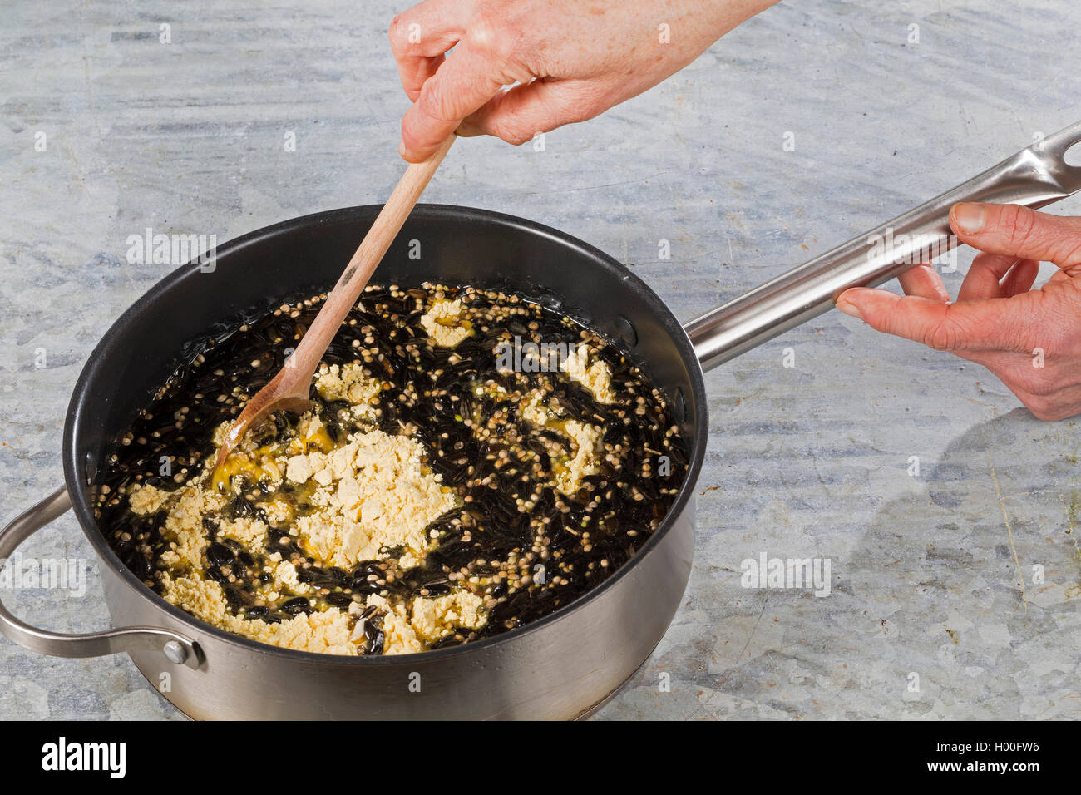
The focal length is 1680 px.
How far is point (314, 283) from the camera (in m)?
0.720
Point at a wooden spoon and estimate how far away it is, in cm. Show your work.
Location: (335, 308)
Opposite edges: (219, 466), (452, 135)
Span in the image = √((452 - 219)² + (466 - 135)²) = 405 px
Actual span ≈ 15.7 cm
Depth = focal length · actual span / span in the image = 1680 · 15.7 / 405 = 65.1 cm
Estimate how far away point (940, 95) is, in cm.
91.2
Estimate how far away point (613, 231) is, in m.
0.843
